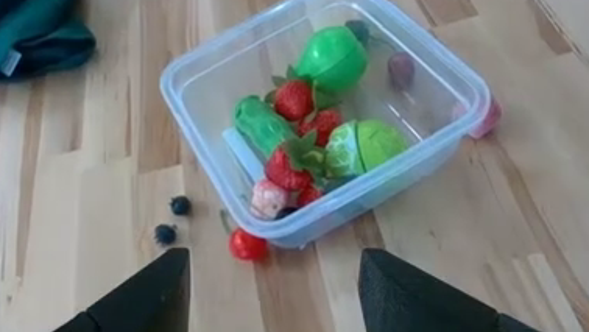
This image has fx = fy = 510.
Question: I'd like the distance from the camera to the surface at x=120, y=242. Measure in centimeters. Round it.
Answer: 36 cm

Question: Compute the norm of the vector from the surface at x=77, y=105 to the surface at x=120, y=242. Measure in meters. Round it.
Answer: 0.16 m

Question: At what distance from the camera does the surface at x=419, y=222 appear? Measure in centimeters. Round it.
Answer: 34 cm

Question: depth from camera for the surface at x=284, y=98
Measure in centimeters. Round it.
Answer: 38 cm

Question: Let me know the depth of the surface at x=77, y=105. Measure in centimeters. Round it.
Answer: 45 cm

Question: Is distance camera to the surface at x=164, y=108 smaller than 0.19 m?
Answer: nope

